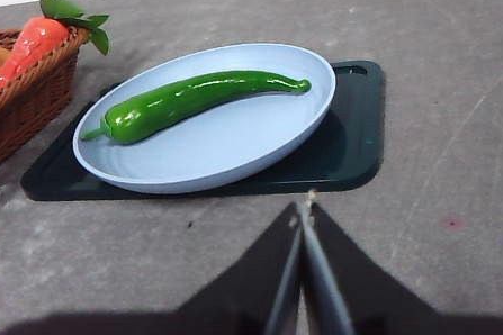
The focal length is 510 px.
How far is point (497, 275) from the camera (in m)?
0.249
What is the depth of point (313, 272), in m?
0.105
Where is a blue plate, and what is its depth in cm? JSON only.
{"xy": [215, 146], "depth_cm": 37.6}
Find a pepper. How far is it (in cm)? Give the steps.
Position in the image: (198, 102)
Endpoints: (80, 134), (281, 74)
Size in the image = sqrt((281 - 80)^2 + (134 - 74)^2) = 210 px
Physical size: about 16.0 cm
Distance from the camera = focal length * physical size / size in the image = 510 * 16.0 / 210 = 38.9 cm
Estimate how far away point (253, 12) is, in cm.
61.9
